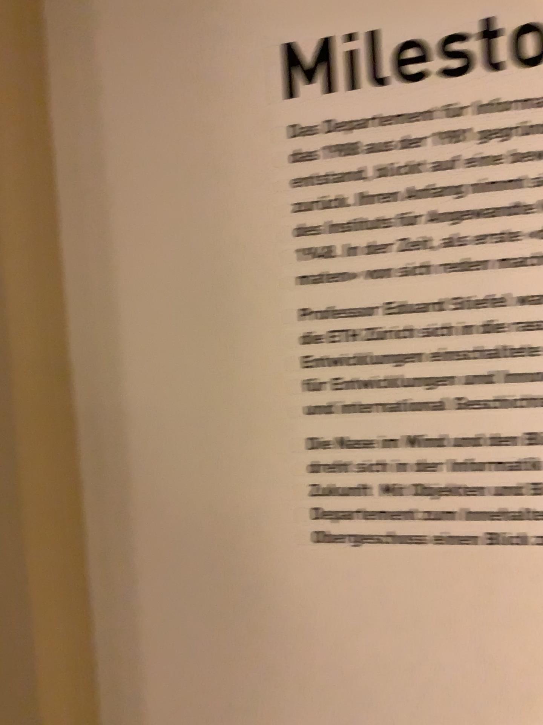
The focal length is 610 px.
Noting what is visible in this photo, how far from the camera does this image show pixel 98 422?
35.3 inches

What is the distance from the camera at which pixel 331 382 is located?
2.73 feet

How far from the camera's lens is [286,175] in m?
0.82

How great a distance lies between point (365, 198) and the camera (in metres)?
0.81

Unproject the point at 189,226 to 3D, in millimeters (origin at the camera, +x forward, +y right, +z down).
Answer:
(852, -114, -179)

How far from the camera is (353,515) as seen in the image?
831 millimetres

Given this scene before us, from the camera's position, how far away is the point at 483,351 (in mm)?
946

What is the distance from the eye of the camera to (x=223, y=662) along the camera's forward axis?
879mm

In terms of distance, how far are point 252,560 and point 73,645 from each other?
0.94ft

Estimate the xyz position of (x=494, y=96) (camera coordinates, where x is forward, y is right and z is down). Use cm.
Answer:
(76, 28, -33)

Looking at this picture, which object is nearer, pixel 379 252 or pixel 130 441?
pixel 379 252

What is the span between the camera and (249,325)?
84 centimetres

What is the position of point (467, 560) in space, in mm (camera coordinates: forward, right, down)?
(802, 260, 272)

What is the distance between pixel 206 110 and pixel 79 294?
1.04 ft

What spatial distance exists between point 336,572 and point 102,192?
0.63 metres

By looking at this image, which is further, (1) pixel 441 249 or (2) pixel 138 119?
(2) pixel 138 119

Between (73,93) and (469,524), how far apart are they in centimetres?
81

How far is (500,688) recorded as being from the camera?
802mm

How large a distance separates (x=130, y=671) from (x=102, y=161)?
0.75 metres

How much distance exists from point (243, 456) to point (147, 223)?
357 millimetres

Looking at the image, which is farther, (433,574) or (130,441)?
(130,441)
